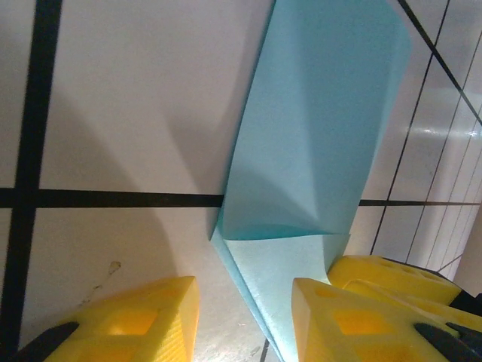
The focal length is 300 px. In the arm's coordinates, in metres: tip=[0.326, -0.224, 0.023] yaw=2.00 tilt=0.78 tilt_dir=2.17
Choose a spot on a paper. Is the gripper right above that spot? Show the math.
Paper: pixel (316, 136)
Going straight down, the gripper lands at: (217, 273)
Offset right in the image: about 0.052 m
Offset up in the image: about 0.041 m
Image right, in the arm's axes = (cos(yaw), sin(yaw)) = (cos(2.00), sin(2.00)) = (-0.416, 0.909)
Image up, in the arm's axes = (-sin(yaw), cos(yaw)) = (-0.909, -0.416)
Move = offset right * image right + offset up * image up = 0.052 * (-0.416, 0.909) + 0.041 * (-0.909, -0.416) = (-0.059, 0.030) m
Goal = tip + move = (0.326, -0.224) + (-0.059, 0.030) = (0.267, -0.194) m
Length of the move = sqrt((-0.059)^2 + 0.030^2) = 0.066 m
Lined up (within 0.02 m)? 0.066 >= 0.02, so no
